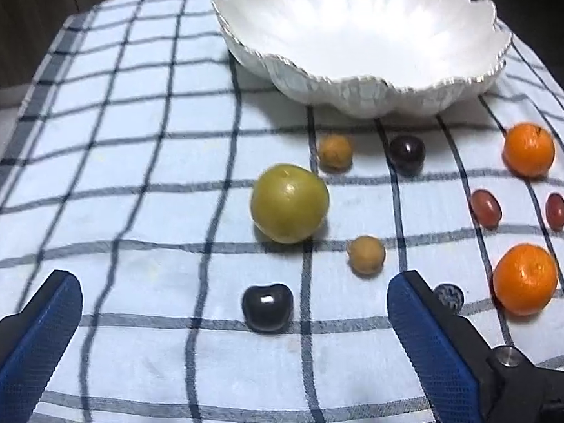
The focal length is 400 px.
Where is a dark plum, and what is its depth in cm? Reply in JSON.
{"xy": [266, 307], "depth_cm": 19.8}
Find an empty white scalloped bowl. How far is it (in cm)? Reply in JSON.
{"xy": [368, 34], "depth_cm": 39.9}
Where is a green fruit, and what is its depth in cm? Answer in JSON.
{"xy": [289, 204], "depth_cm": 22.0}
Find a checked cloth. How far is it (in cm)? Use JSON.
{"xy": [142, 176], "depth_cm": 29.2}
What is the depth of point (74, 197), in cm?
28.2
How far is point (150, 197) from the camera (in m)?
0.28
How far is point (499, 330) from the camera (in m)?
0.19
